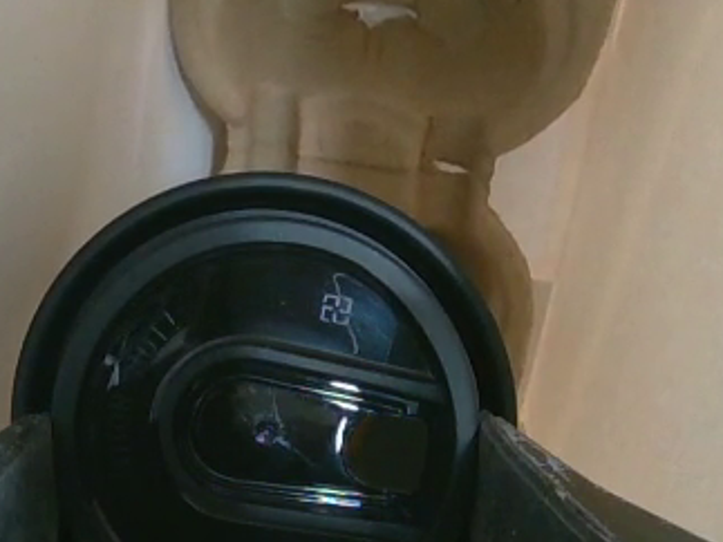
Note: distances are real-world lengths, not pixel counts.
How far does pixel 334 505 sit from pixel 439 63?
3.80 inches

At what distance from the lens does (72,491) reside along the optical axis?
132mm

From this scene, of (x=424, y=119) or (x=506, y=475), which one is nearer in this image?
(x=506, y=475)

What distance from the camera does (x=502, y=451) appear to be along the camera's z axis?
0.125 m

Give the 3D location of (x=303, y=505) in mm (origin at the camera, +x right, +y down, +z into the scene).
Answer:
(-9, 37, 135)

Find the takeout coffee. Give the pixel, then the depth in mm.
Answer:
[256, 337], 133 mm

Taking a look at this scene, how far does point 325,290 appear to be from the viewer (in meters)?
0.136

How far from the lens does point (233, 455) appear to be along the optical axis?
135 millimetres

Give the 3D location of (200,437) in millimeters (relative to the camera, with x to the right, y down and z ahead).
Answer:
(-25, 26, 134)

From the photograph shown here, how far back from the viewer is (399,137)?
0.186 metres

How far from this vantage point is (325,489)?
13.6cm

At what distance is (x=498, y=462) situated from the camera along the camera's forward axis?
0.412 feet

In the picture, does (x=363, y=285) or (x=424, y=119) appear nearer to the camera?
(x=363, y=285)

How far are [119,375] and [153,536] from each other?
0.026 meters

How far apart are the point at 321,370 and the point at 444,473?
2.5 cm

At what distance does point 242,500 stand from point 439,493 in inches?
1.21

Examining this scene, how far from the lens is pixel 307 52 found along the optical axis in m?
0.184
